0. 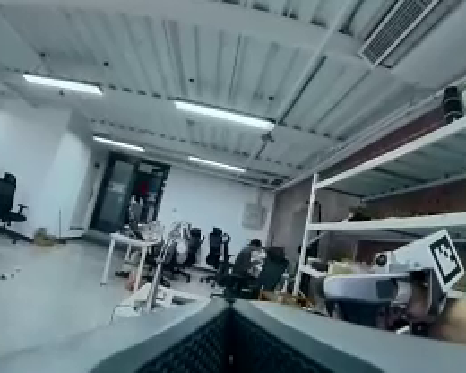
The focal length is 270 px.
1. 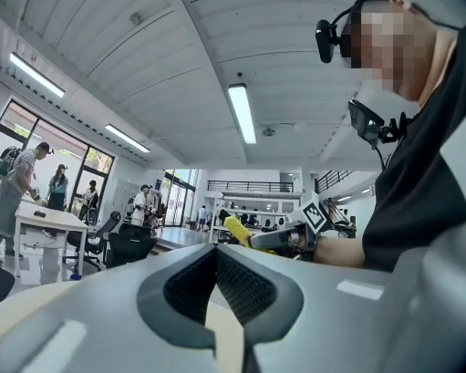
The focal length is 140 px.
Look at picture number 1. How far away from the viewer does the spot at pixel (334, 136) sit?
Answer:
234 centimetres.
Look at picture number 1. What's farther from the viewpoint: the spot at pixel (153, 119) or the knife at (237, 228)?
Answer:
The spot at pixel (153, 119).
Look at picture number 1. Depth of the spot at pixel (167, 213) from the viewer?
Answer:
453 centimetres.
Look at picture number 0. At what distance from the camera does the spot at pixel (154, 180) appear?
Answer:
511 centimetres.
